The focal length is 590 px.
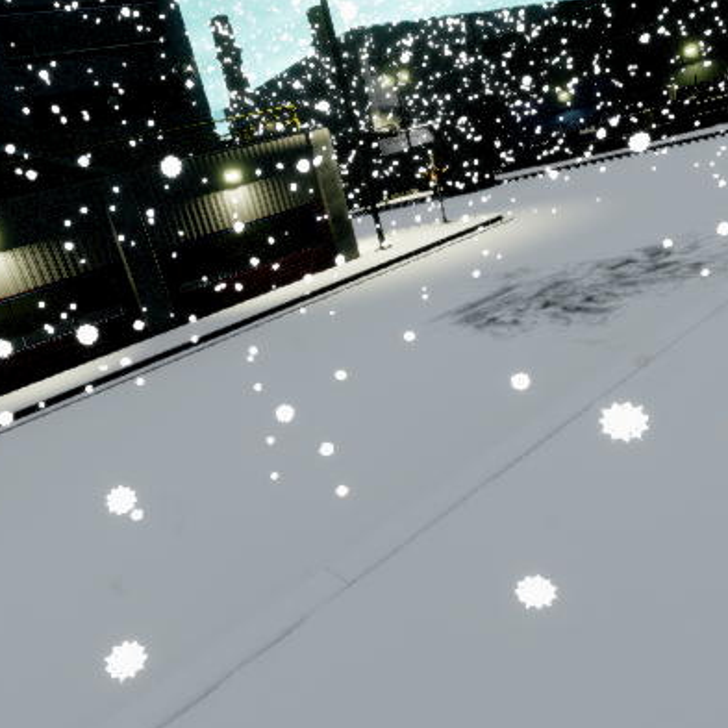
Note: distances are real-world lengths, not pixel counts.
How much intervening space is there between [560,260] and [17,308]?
14.5 m

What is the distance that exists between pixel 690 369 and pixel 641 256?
7.02m

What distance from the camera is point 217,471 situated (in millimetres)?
7742

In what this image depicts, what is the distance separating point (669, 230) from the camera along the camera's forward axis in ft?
47.9

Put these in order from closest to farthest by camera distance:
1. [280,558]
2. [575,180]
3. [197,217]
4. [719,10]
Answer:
[280,558] → [197,217] → [575,180] → [719,10]

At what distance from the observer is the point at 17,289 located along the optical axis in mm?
15759

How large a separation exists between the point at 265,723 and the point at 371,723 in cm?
64

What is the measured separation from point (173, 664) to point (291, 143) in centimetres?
1976

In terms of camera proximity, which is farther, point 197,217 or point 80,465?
point 197,217

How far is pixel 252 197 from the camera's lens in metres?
20.4

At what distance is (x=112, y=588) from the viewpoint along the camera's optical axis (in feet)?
18.5

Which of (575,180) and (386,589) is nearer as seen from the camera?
(386,589)

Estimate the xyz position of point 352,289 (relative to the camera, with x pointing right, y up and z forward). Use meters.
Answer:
(-0.43, 2.25, 18.08)

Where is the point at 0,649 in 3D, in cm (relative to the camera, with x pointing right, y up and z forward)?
(-334, -262, 509)

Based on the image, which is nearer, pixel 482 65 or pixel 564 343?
pixel 564 343

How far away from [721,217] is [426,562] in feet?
43.9

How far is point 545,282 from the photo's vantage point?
42.4ft

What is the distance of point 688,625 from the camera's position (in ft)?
11.6

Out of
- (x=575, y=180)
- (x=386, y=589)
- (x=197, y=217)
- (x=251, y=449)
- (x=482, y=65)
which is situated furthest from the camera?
(x=482, y=65)

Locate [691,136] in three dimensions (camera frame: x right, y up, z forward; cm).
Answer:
(1713, 1208, 3364)

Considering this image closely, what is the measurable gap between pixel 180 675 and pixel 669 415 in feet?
15.7

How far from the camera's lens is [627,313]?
9735 millimetres

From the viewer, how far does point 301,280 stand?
69.1ft
